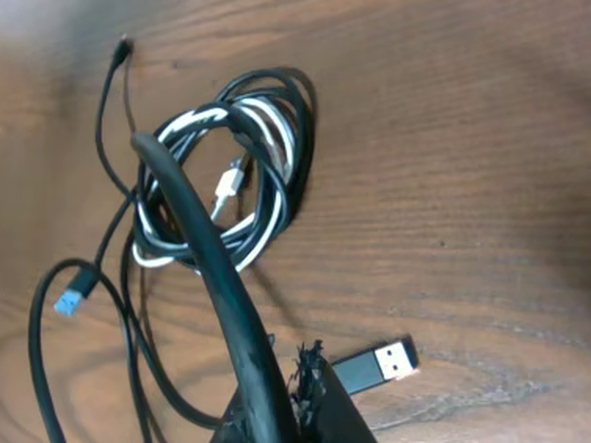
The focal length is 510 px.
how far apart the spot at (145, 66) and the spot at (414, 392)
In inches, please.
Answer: 11.7 in
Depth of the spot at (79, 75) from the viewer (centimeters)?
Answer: 42.9 cm
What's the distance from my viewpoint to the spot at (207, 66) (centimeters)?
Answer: 32.9 cm
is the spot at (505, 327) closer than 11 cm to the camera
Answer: no
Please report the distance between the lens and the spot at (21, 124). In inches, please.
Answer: 18.6 in
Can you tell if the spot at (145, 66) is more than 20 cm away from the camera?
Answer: yes
